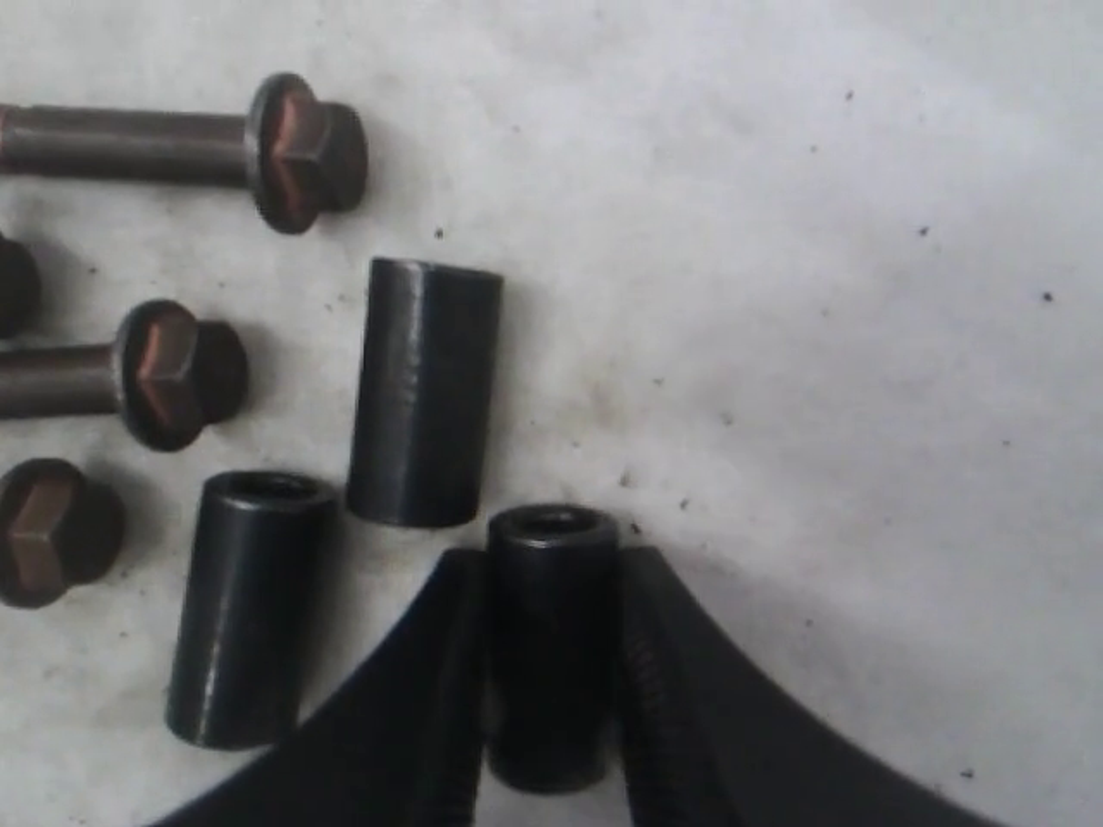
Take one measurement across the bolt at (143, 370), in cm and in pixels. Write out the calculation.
Physical span ≈ 2.9 cm
Edge pixels: (38, 349), (246, 392)
Span in the image = √((246 - 38)² + (392 - 349)²) = 212 px
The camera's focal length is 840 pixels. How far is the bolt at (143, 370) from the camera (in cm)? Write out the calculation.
Distance from the camera = focal length × physical span / span in the image = 840 × 2.9 / 212 = 11.5 cm
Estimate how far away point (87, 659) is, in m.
0.129
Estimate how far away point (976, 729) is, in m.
0.122
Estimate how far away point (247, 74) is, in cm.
12.0
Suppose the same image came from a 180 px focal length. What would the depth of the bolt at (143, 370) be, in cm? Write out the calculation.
Distance from the camera = focal length × physical span / span in the image = 180 × 2.9 / 212 = 2.5 cm
